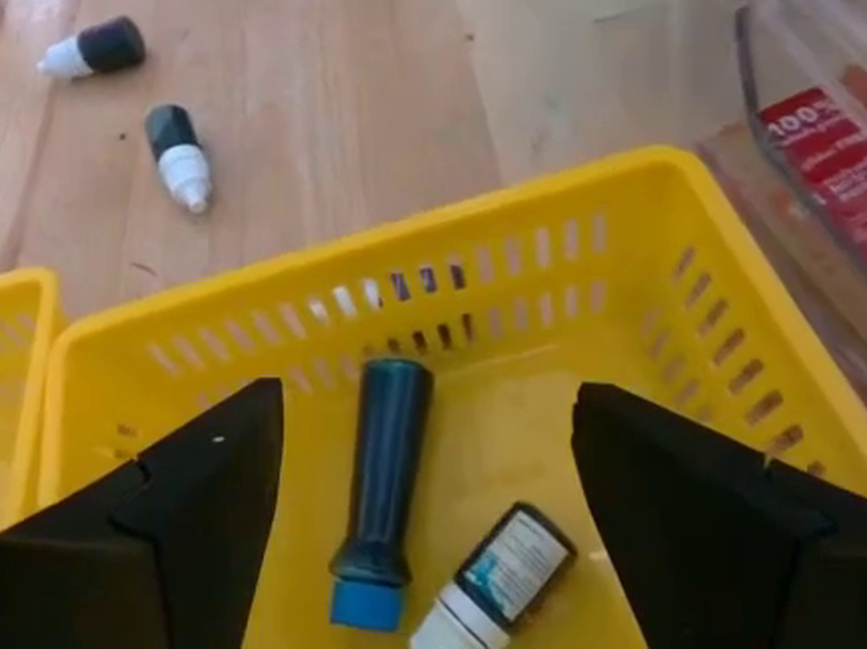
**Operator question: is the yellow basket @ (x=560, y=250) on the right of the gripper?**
yes

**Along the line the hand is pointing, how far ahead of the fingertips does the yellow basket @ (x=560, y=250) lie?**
roughly 5 centimeters

